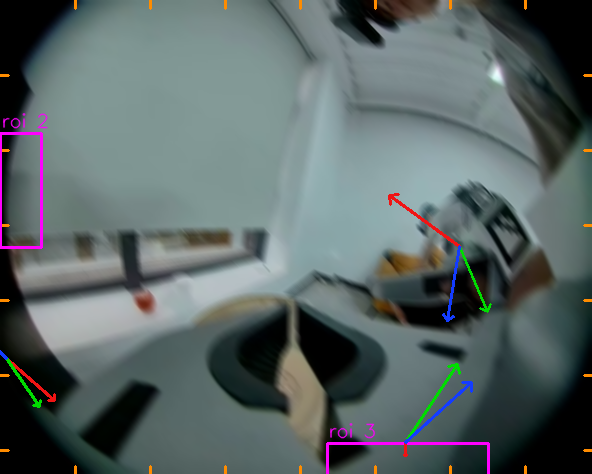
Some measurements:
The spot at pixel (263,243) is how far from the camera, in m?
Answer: 1.16
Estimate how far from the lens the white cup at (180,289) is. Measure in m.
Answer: 0.46
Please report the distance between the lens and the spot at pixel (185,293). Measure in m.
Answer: 0.47
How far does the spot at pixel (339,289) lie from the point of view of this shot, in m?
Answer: 1.74
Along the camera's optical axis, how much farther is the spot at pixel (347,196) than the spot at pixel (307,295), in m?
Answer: 0.32
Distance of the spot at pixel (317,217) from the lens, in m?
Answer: 1.39
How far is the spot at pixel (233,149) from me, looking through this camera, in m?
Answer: 0.64
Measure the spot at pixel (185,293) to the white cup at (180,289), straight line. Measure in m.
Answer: 0.03
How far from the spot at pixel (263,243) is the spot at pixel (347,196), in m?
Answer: 1.29
